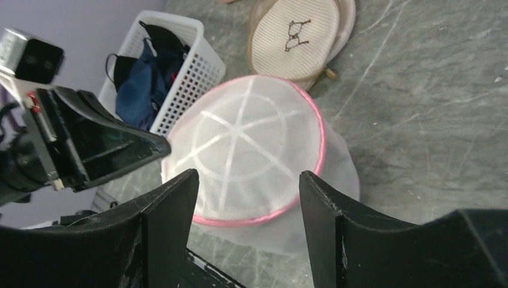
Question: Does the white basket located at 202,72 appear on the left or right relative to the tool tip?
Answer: left

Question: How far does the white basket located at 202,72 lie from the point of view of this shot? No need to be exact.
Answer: approx. 47 centimetres

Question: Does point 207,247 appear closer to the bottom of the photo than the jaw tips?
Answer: yes

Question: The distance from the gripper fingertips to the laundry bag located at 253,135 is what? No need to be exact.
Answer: approx. 9 centimetres

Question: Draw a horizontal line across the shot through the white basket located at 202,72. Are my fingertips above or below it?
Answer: below

